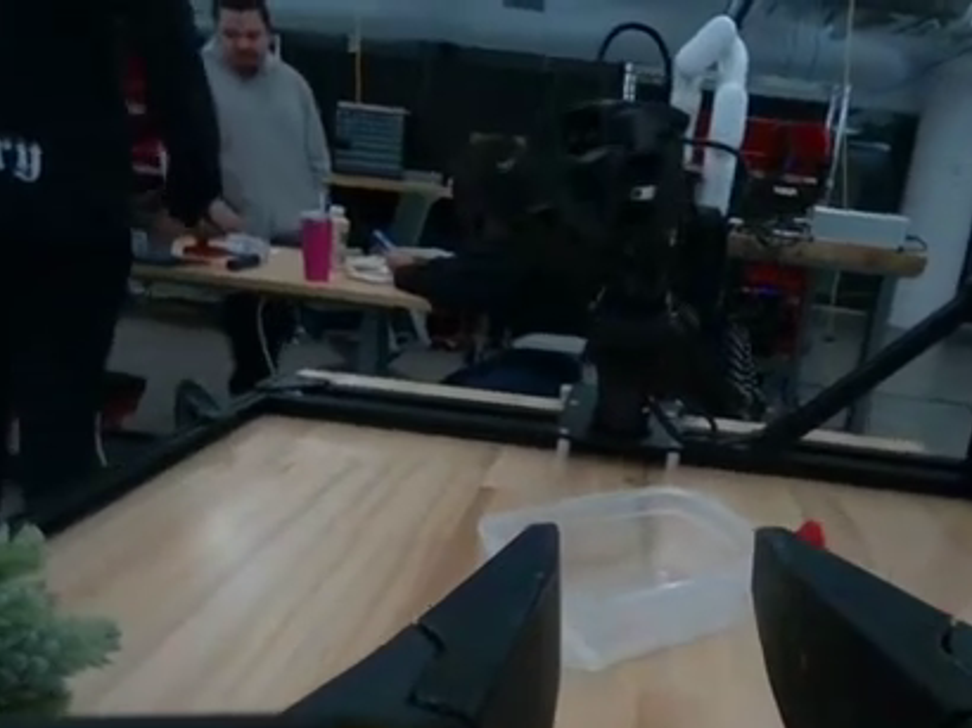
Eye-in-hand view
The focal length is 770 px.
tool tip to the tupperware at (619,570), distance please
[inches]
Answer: 17.3
